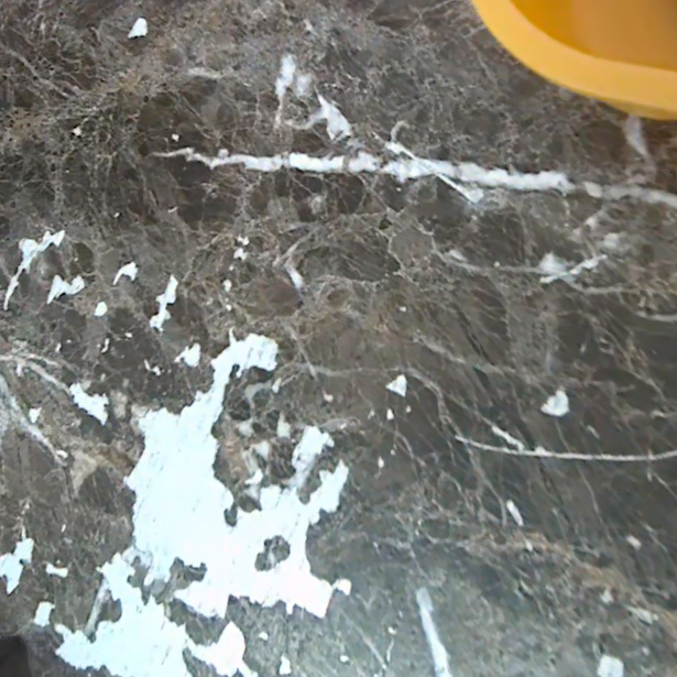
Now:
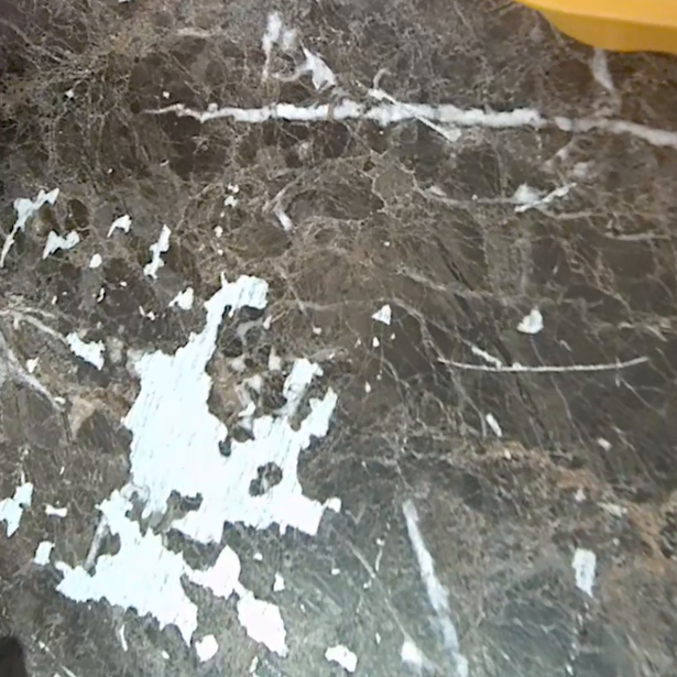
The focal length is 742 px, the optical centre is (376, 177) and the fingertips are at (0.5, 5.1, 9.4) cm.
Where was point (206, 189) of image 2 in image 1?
[215, 240]
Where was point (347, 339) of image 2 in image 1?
[360, 409]
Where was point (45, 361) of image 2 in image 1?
[48, 412]
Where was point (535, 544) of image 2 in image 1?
[558, 646]
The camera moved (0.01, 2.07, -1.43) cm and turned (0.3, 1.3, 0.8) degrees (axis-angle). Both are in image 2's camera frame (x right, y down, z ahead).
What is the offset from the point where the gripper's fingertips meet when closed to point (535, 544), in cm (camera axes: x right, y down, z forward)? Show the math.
Same point in image 1: (558, 646)
Lens distortion: small
Corrected for the turn = (558, 646) rotated by (-0.3, -1.3, -0.8) degrees = (547, 646)
Disparity in y = 646 − 544 = 102 px
Pixels from centre = 646 − 177 = 469 px
Depth = (focal length × move down − pixels from centre × move ahead) / disparity = (742 × 2.07 − 469 × (-1.43)) / 102 = (1535.94 − (-670.67)) / 102 = 2206.61 / 102 = 21.6 cm
Right of the camera ≈ 4.7 cm
Down from the camera ≈ 10.0 cm
From the fingertips = (right, down, depth) − fingertips = (4.7, 10.0, 21.6) − (0.5, 5.1, 9.4) = (4.2, 4.9, 12.2) cm
Between the fingers? no
